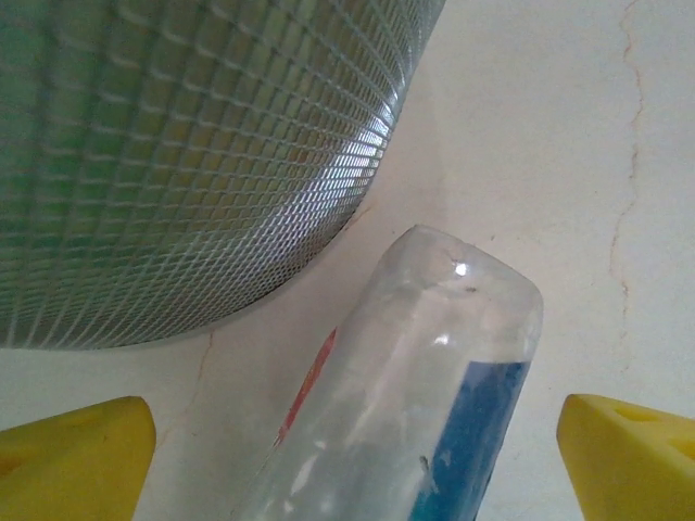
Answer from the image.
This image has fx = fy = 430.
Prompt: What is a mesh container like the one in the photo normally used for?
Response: It is normally used for holding or storing things.

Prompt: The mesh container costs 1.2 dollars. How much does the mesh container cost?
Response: The mesh container costs 1.2 dollars.

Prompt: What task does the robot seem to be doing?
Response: Picking up a clear plastic object

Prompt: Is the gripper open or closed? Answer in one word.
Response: Open

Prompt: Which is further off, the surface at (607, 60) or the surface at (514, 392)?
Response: The surface at (607, 60).

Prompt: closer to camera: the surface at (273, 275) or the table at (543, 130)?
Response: The surface at (273, 275).

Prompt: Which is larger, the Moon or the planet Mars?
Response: Mars is larger than the Moon.

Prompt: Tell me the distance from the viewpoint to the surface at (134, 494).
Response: About 0.087 metres.

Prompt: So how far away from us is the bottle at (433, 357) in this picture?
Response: About 0.107 metres.

